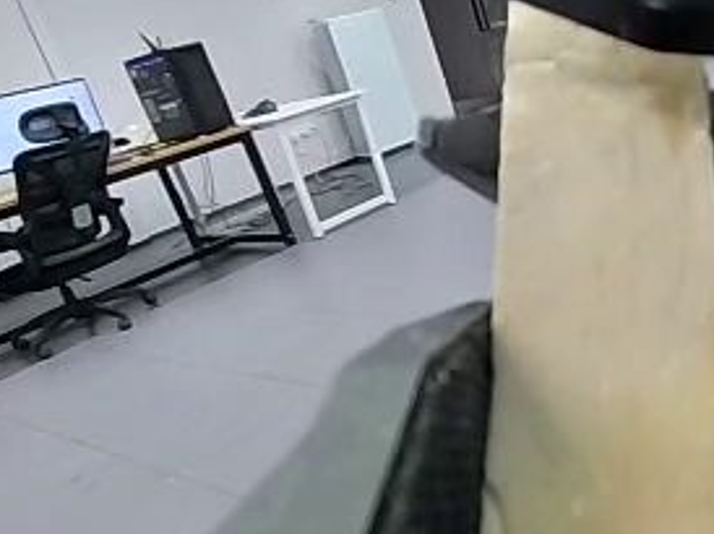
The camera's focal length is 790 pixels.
Operator: Tell me the distance from the camera to the spot at pixel [592, 113]. Use a full sentence.
Robot: Relative to the camera, the spot at pixel [592, 113] sits at a depth of 9.5 cm.
Operator: Tell me the distance from the camera to the spot at pixel [694, 201]. Use a full sentence.
Robot: Relative to the camera, the spot at pixel [694, 201] sits at a depth of 8.6 cm.
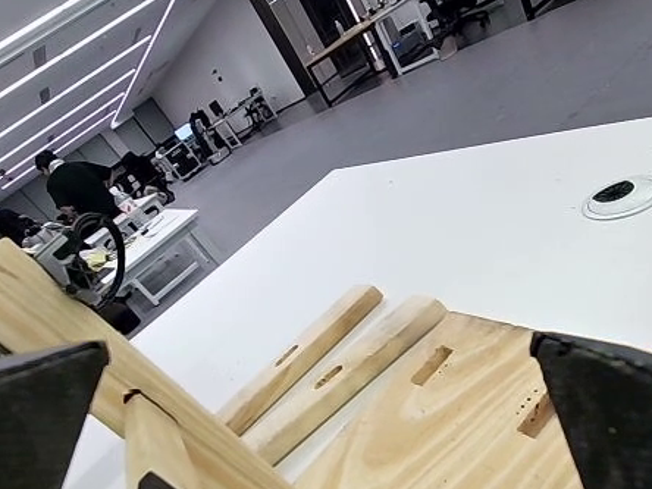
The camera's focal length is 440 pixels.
Operator: Tell me the distance from the camera to the spot at pixel [632, 301]. Use a full sentence.
Robot: Relative to the camera, the spot at pixel [632, 301] sits at a depth of 25.9 cm.
Operator: Tell me the distance from the camera to the spot at pixel [69, 278]. Use a full sentence.
Robot: Relative to the camera, the spot at pixel [69, 278] sits at a depth of 22.5 cm.
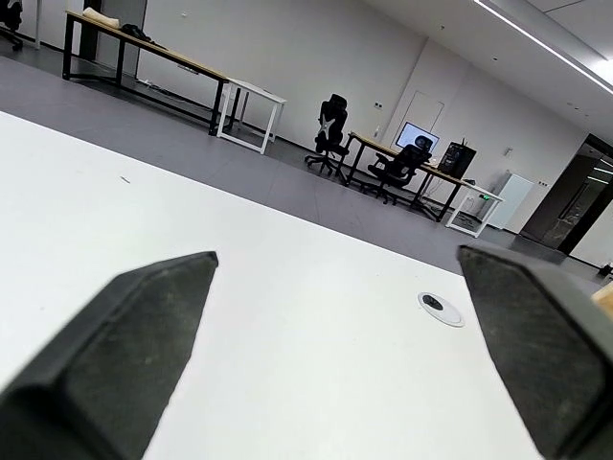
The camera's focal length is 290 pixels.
Operator: Tell me the distance from the camera to the spot at pixel [140, 296]. Use a full sentence.
Robot: Relative to the camera, the spot at pixel [140, 296] sits at a depth of 6.0 cm.
Operator: Tell me the distance from the camera to the spot at pixel [382, 264]. Use a full sentence.
Robot: Relative to the camera, the spot at pixel [382, 264] sits at a depth of 44.2 cm.
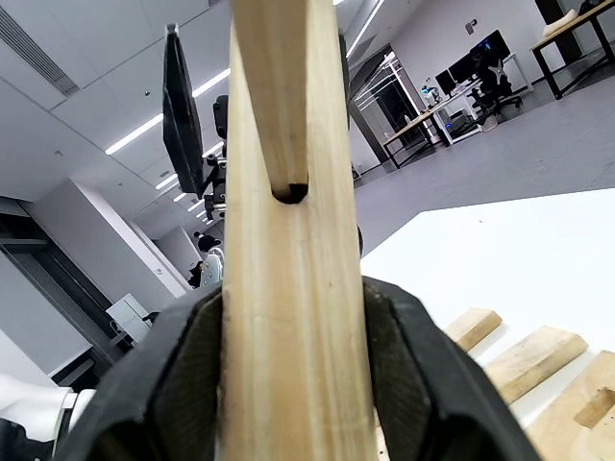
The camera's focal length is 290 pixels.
Operator: Tell me the distance from the camera to the spot at pixel [221, 329]. Use a full sentence.
Robot: Relative to the camera, the spot at pixel [221, 329] sits at a depth of 7.9 cm.
Operator: Tell me the distance from the camera to the spot at pixel [305, 415]. Use a full sentence.
Robot: Relative to the camera, the spot at pixel [305, 415] sits at a depth of 7.1 cm.
